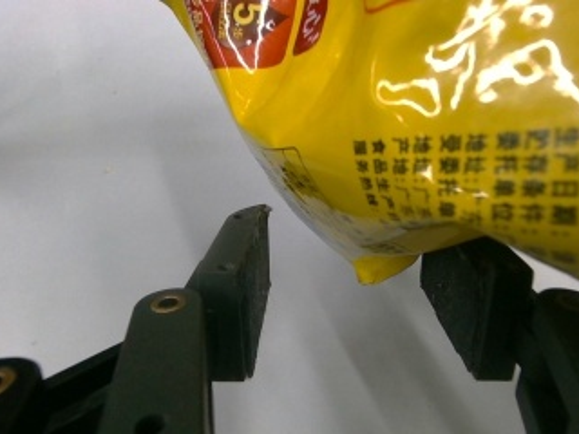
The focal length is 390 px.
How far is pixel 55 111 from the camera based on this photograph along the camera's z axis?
228 millimetres

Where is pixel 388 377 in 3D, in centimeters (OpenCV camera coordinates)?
(3.2, 5.1, 12.4)

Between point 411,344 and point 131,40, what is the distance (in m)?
0.248

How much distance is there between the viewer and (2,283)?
6.55 inches

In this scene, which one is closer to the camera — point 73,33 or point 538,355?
point 538,355

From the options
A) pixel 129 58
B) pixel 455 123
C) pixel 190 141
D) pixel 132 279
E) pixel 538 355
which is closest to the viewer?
pixel 455 123

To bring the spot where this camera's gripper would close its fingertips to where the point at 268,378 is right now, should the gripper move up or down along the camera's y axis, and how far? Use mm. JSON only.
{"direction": "down", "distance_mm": 47}

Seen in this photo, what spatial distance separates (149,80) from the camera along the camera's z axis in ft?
0.762

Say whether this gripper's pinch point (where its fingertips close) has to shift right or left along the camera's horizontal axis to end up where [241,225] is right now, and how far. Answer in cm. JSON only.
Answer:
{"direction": "left", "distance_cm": 2.8}

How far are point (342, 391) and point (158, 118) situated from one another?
16.3cm

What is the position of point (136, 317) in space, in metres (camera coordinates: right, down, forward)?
(-0.025, 0.017, 0.067)

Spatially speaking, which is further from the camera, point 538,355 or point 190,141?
point 190,141

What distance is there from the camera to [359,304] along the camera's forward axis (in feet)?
0.456

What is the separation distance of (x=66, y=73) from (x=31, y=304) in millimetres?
155

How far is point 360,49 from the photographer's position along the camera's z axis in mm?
49

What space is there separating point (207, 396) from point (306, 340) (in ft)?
0.283

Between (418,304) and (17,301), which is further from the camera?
(17,301)

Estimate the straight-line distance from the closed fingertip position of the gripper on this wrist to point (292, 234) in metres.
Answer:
0.051

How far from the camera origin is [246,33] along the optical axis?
6.1 cm

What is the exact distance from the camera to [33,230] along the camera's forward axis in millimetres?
180

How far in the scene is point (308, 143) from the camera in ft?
0.178

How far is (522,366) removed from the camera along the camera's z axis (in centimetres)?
6.9

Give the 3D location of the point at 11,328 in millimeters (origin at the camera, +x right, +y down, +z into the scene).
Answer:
(-104, 42, 154)

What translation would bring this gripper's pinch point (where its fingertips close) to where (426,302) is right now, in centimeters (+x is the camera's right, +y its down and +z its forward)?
(3.2, 2.4, 2.4)

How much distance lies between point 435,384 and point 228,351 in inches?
3.07

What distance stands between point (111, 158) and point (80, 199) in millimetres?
26

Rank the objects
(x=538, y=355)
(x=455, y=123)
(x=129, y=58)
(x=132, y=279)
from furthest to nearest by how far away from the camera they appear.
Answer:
(x=129, y=58)
(x=132, y=279)
(x=538, y=355)
(x=455, y=123)
